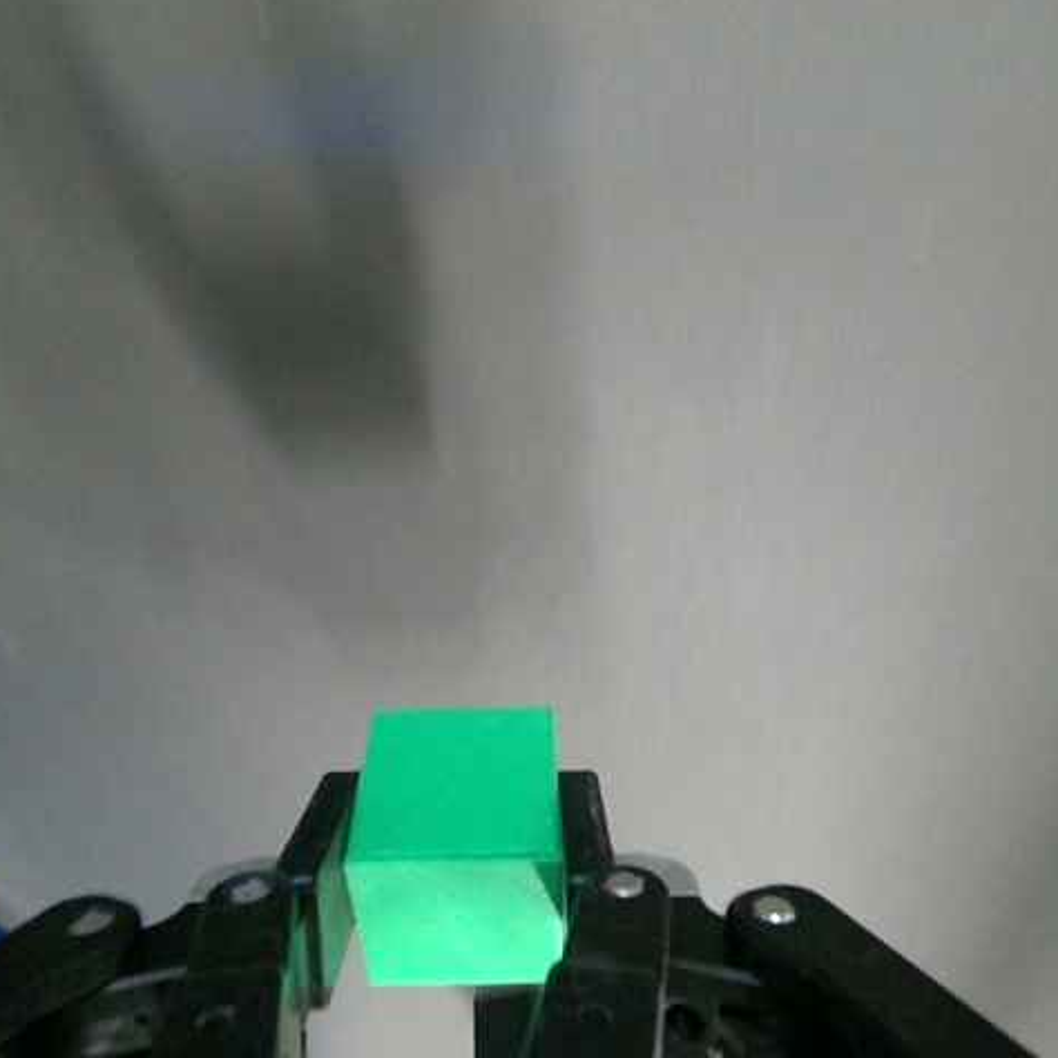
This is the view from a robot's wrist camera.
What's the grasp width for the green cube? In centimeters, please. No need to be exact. 3 centimetres.
